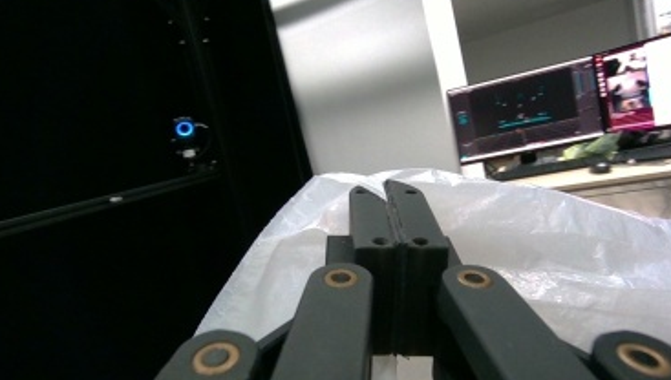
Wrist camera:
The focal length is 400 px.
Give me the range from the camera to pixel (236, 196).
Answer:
167 cm
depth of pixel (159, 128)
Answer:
151 cm
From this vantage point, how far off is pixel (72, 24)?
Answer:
126 cm
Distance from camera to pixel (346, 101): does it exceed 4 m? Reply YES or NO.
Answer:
NO
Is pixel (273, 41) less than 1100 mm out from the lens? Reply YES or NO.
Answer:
NO
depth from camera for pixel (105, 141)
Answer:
132 cm
